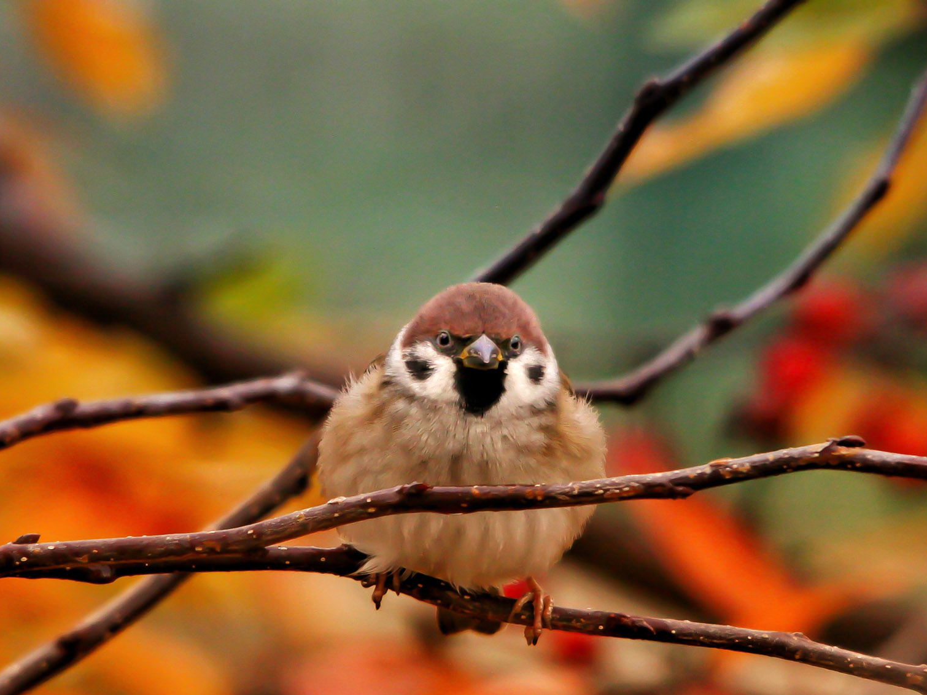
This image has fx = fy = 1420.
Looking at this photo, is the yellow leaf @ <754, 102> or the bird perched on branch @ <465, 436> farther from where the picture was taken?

The yellow leaf

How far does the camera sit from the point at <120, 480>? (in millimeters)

448 millimeters

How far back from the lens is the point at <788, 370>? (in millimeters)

532 millimeters

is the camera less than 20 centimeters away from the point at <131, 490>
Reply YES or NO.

NO

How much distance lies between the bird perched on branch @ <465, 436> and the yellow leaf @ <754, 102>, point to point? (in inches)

6 inches

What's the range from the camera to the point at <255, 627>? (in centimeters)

54 centimeters

